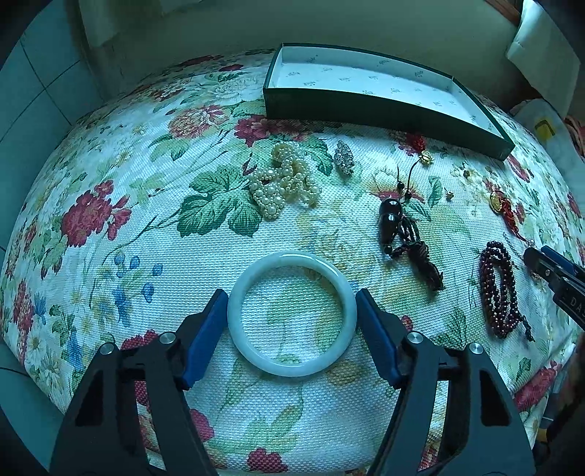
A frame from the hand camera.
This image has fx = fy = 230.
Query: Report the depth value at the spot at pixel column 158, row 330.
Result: approximately 111 mm
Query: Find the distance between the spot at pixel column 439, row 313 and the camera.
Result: approximately 116 mm
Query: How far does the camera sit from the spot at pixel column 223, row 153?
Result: approximately 179 mm
